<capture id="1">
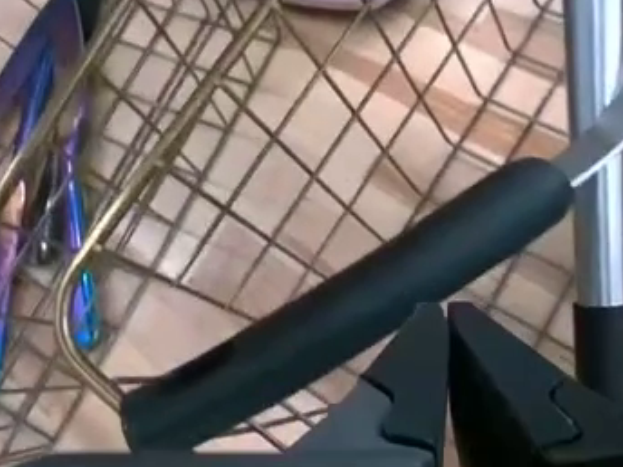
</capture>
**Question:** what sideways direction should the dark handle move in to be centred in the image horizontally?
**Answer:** right

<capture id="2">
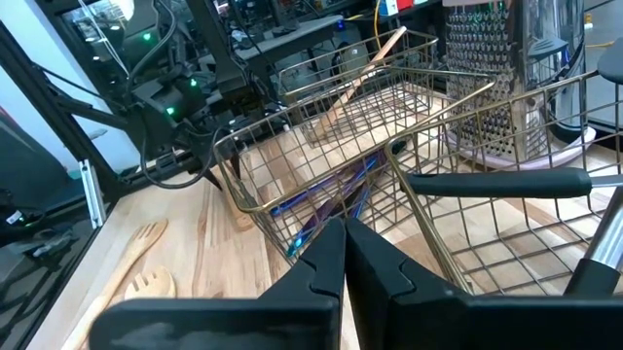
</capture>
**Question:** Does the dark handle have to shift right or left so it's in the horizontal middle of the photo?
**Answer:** left

